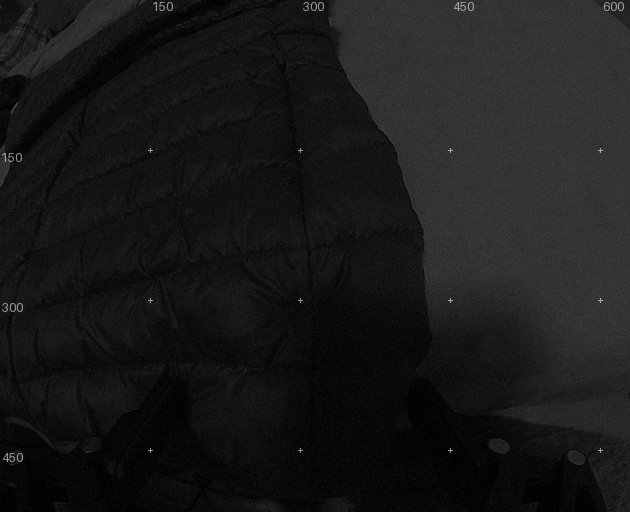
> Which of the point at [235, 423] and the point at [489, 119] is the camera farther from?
The point at [489, 119].
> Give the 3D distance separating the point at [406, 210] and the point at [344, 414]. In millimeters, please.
Approx. 72 mm.
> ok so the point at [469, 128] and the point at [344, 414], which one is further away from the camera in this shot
The point at [469, 128].
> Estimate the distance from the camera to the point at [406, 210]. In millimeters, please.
Approx. 105 mm.
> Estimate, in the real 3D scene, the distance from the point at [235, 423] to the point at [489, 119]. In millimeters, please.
Approx. 159 mm.
